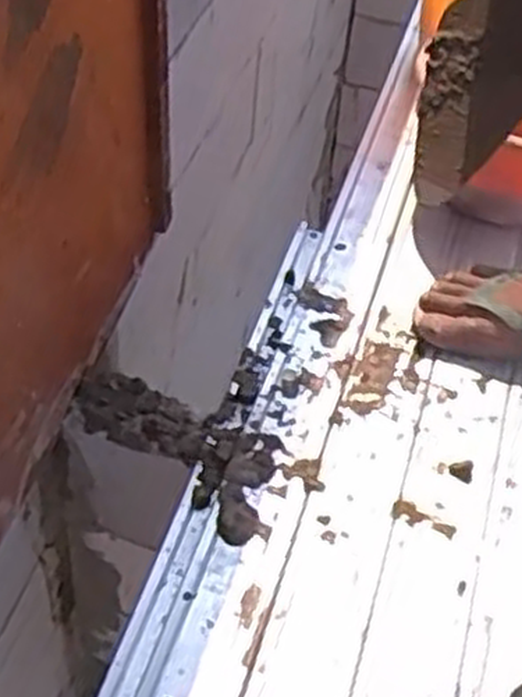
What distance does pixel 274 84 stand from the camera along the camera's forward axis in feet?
5.237

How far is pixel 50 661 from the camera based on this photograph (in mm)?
1348

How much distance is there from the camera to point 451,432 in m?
0.953

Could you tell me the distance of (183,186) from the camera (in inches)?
48.02

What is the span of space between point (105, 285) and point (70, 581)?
457 mm

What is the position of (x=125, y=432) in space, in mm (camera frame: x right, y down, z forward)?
(-139, 84, 987)

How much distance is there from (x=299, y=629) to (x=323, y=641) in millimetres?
21

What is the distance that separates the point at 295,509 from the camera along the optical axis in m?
0.883

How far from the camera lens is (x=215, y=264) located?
5.112 feet

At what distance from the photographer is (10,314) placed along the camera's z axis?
30.64 inches

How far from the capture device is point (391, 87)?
1293 mm

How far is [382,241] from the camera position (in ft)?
3.627

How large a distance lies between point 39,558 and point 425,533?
1.584 feet

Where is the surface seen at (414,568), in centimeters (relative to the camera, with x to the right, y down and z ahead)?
(13.0, 18.5, 86.2)

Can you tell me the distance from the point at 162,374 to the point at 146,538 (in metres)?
0.412

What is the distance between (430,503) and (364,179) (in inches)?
17.67

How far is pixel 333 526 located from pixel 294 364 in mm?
181

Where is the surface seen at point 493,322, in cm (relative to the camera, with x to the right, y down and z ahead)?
(23.1, -2.8, 98.1)
